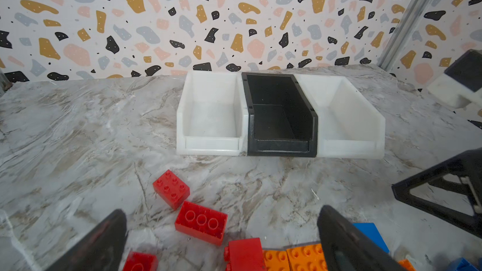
Would shifting the gripper slightly rightward, as seen by the camera, bring it nearer to the blue lego at (x=366, y=225)?
(1) no
(2) yes
(2)
If the blue lego at (x=366, y=225) were slid sideways to the nearer side edge of the photo, which edge would it reach, left or right?
(1) left
(2) right
(2)
